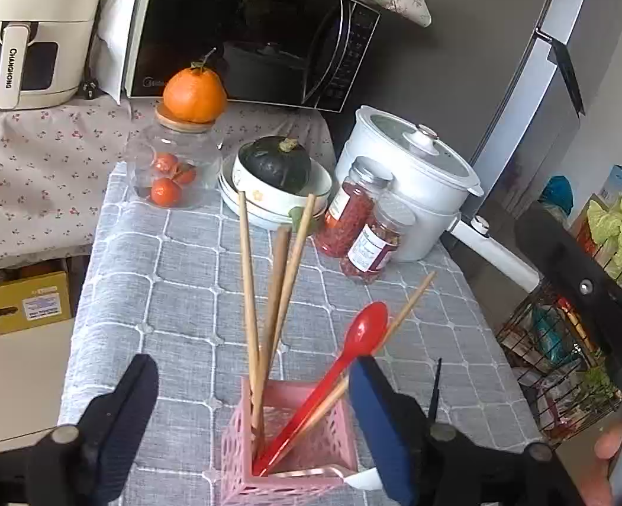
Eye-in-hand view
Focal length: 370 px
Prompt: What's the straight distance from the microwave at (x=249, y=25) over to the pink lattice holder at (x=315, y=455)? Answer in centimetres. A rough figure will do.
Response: 57

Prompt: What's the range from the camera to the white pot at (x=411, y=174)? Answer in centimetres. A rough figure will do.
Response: 49

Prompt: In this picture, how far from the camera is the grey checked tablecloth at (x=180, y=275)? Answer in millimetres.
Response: 397

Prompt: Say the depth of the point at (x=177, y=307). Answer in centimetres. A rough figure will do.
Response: 36

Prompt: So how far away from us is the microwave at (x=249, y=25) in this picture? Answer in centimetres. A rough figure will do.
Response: 48

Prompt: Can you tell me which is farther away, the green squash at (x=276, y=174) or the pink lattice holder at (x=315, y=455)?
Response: green squash

